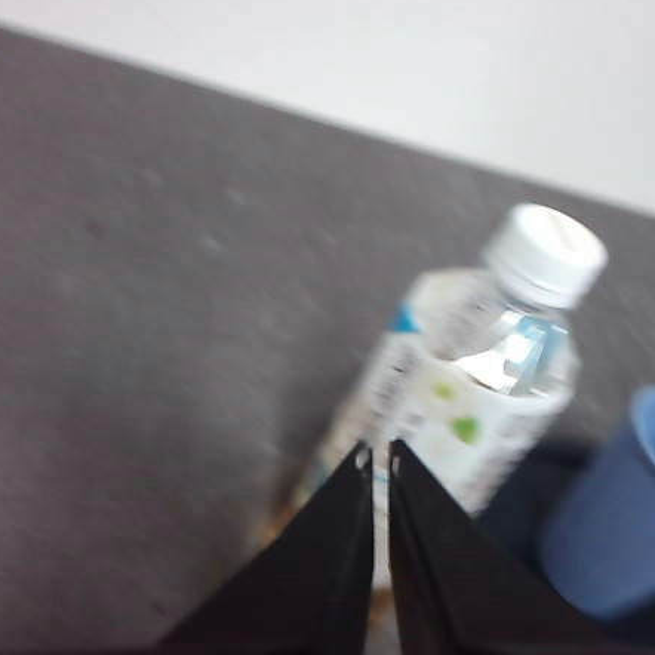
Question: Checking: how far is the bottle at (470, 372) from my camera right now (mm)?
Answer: 202mm.

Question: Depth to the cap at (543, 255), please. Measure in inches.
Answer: 7.6in.

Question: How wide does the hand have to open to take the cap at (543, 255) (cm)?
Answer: 3.2cm.

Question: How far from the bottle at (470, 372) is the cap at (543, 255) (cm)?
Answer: 4.1cm.

